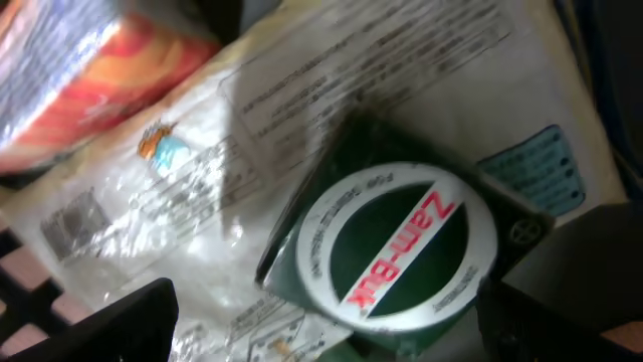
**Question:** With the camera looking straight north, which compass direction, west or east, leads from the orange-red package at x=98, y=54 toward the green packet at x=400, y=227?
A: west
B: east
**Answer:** B

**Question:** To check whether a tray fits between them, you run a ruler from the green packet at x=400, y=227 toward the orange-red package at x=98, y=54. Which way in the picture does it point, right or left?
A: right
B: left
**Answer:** B

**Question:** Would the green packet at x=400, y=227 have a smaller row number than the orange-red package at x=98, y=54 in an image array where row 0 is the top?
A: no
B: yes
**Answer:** A

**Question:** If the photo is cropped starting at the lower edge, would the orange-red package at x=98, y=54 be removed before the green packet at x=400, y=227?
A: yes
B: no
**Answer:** B

